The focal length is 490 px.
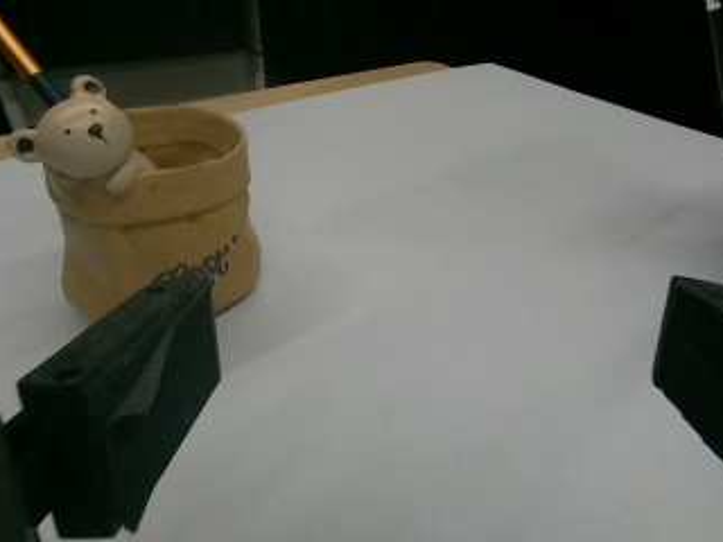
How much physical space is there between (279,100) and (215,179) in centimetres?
35.8

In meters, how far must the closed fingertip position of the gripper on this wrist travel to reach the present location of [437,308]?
0.13

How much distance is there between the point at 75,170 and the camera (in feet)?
0.53

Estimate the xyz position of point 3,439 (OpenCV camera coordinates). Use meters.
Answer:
(-0.039, 0.019, 0.056)

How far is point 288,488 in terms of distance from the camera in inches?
6.60

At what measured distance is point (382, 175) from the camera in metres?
0.36

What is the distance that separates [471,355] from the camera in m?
0.22

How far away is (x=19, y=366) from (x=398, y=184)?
0.24m

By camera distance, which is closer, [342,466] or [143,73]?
[342,466]

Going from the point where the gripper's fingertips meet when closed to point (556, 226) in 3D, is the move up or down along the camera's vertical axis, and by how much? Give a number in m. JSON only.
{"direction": "up", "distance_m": 0.037}

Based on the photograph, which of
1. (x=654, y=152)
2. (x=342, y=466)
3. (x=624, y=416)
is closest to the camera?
(x=342, y=466)

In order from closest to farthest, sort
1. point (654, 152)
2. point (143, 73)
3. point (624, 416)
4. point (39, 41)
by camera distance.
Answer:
point (624, 416), point (654, 152), point (39, 41), point (143, 73)

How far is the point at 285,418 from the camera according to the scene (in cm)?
19.0

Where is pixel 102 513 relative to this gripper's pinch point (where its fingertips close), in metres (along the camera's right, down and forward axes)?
(-0.048, 0.023, -0.050)

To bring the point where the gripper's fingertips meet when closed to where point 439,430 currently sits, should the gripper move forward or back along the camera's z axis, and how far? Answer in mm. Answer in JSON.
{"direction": "forward", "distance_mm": 76}

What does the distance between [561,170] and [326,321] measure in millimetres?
256

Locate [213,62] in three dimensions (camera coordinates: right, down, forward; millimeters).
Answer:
(-504, -715, 1701)

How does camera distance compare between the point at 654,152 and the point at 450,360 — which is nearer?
the point at 450,360

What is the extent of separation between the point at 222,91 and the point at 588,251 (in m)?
1.72

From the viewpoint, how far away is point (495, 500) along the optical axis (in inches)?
6.58

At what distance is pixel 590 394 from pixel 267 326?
0.481 ft

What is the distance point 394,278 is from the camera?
10.31 inches

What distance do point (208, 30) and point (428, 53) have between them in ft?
2.42

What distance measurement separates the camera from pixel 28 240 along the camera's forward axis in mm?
272

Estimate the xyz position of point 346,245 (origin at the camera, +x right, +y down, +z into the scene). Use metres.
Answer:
(-0.008, -0.015, 0.285)

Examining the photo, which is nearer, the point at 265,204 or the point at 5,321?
the point at 5,321

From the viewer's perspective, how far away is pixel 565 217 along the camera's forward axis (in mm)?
325
